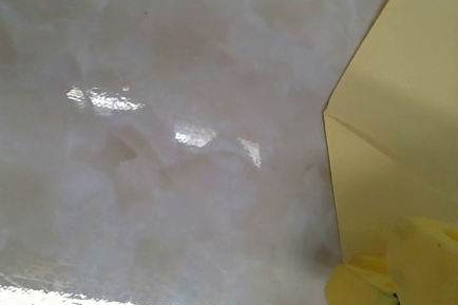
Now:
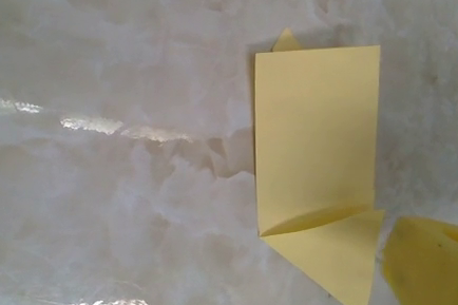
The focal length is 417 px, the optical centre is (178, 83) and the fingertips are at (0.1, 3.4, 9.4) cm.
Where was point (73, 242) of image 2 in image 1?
[243, 254]
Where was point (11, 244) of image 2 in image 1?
[190, 245]
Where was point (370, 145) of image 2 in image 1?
out of view
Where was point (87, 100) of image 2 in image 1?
[272, 120]
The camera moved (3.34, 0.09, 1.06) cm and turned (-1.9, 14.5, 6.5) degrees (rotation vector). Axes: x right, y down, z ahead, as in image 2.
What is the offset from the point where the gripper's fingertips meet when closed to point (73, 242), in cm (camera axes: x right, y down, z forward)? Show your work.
Same point in image 1: (243, 254)
Lens distortion: small
Without the rotation = (243, 254) rotated by (1.9, -14.5, -6.5) degrees = (155, 234)
Shift in x = 155 − 73 = 82 px
Pixels from centre = 155 − 178 = -23 px
Depth = (focal length × move right − pixels from centre × move ahead) ÷ shift = (417 × 3.34 − (-23) × 1.06) ÷ 82 = (1392.78 − (-24.38)) ÷ 82 = 1417.16 ÷ 82 = 17.3 cm
Right of the camera = (x − centre x) × depth ÷ focal length = (73 − 178) × 17.3 ÷ 417 = -4.4 cm
Down from the camera = (y − centre y) × depth ÷ focal length = (242 − 83) × 17.3 ÷ 417 = 6.6 cm
From the fingertips = (right, down, depth) − fingertips = (-4.4, 6.6, 17.3) − (0.1, 3.4, 9.4) = (-4.5, 3.2, 7.9) cm
Between the fingers? no
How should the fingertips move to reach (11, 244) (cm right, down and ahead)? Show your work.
Same point in image 1: (190, 245)
Lens distortion: small
Without the rotation = (190, 245) rotated by (1.9, -14.5, -6.5) degrees = (102, 236)
Shift in x = 102 − 11 = 91 px
Pixels from centre = 102 − 178 = -76 px
Depth = (focal length × move right − pixels from centre × move ahead) ÷ shift = (417 × 3.34 − (-76) × 1.06) ÷ 91 = (1392.78 − (-80.56)) ÷ 91 = 1473.34 ÷ 91 = 16.2 cm
Right of the camera = (x − centre x) × depth ÷ focal length = (11 − 178) × 16.2 ÷ 417 = -6.5 cm
Down from the camera = (y − centre y) × depth ÷ focal length = (244 − 83) × 16.2 ÷ 417 = 6.3 cm
From the fingertips = (right, down, depth) − fingertips = (-6.5, 6.3, 16.2) − (0.1, 3.4, 9.4) = (-6.6, 2.9, 6.8) cm
Between the fingers? no
